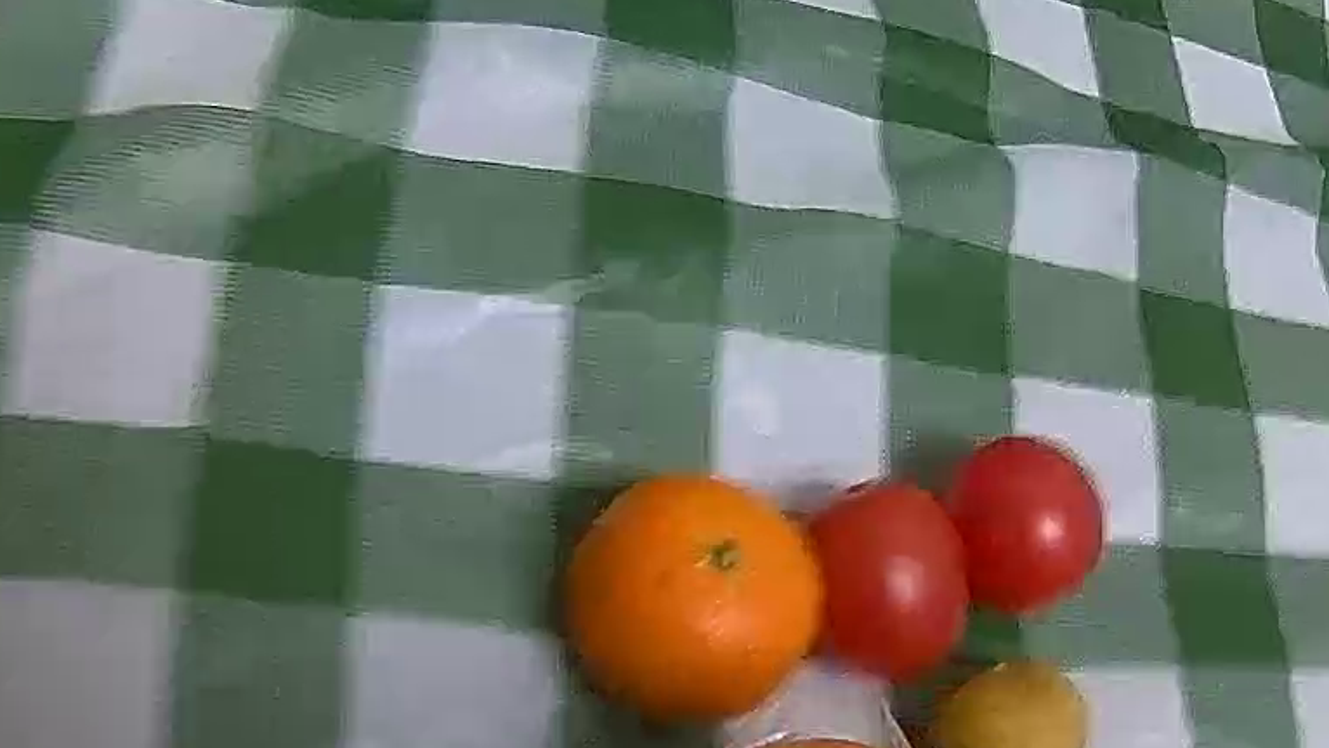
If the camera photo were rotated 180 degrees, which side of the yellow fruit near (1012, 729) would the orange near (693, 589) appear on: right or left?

right

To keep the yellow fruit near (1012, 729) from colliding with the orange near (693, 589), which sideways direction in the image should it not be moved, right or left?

left

